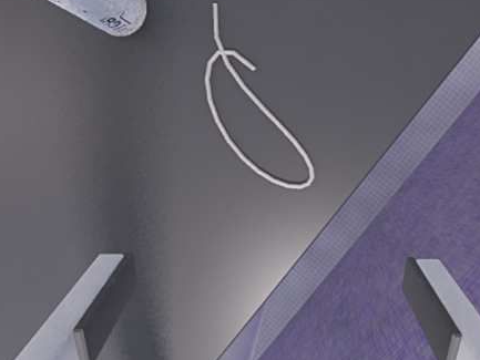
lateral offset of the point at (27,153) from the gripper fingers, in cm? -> left by 26.3 cm
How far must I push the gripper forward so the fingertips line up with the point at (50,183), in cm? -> around 27.7 cm
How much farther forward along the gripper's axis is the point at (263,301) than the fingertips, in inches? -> around 8.8 in
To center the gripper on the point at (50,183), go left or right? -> left
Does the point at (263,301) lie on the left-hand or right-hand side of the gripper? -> left
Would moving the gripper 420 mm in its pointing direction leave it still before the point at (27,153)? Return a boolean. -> false
